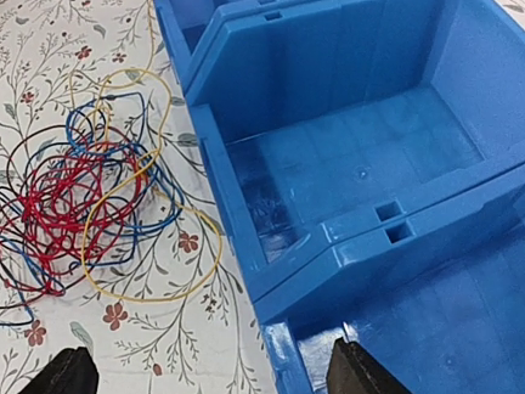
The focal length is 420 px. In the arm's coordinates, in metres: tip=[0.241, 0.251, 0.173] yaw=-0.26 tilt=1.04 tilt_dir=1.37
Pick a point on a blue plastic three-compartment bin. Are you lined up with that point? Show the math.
Blue plastic three-compartment bin: pixel (387, 127)
Spot straight below the gripper: (237, 388)
Offset right in the picture ≈ 0.136 m
Offset up in the picture ≈ 0.188 m
Picture right, in the arm's axes = (cos(yaw), sin(yaw)) = (cos(-0.26), sin(-0.26)) = (0.966, -0.257)
Picture up, in the arm's axes = (-sin(yaw), cos(yaw)) = (0.257, 0.966)
Move = offset right × picture right + offset up × picture up = 0.136 × (0.966, -0.257) + 0.188 × (0.257, 0.966) = (0.180, 0.147) m
Target = tip + move = (0.241, 0.251) + (0.180, 0.147) = (0.421, 0.398) m
Distance to move = √(0.180² + 0.147²) = 0.232 m
Lined up (within 0.02 m)? 0.232 ≥ 0.02, so no
